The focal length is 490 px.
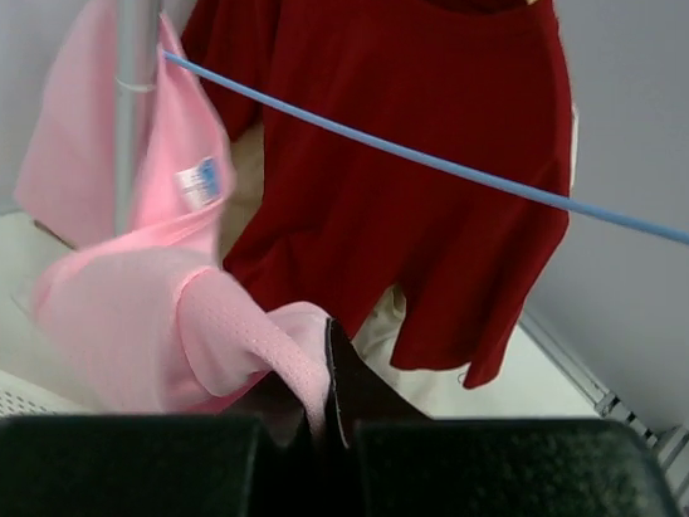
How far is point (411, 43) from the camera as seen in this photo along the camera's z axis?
0.40 metres

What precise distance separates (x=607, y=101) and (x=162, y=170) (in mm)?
631

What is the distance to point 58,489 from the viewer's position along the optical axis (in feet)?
0.10

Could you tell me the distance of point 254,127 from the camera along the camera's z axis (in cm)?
65.6

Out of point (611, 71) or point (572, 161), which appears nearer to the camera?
point (572, 161)

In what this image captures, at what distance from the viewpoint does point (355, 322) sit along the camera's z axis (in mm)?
520

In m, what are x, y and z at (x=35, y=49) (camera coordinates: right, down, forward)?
(-0.334, -0.226, 0.519)

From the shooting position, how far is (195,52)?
0.62m

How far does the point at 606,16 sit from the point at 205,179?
2.038 feet

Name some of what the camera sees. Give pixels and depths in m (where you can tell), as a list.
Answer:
- red shirt [411, 215]: 0.444 m
- rack post [138, 101]: 0.255 m
- pink t-shirt [130, 310]

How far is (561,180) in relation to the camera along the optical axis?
1.178 feet

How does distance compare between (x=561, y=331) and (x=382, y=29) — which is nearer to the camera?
(x=382, y=29)

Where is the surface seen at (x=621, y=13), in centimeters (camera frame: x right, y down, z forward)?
(35.1, -31.0, 63.6)

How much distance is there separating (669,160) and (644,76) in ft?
0.37

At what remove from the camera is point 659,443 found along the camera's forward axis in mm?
711

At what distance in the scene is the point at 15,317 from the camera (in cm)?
53.4

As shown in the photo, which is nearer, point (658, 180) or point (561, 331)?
point (658, 180)

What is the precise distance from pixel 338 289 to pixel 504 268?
182 mm
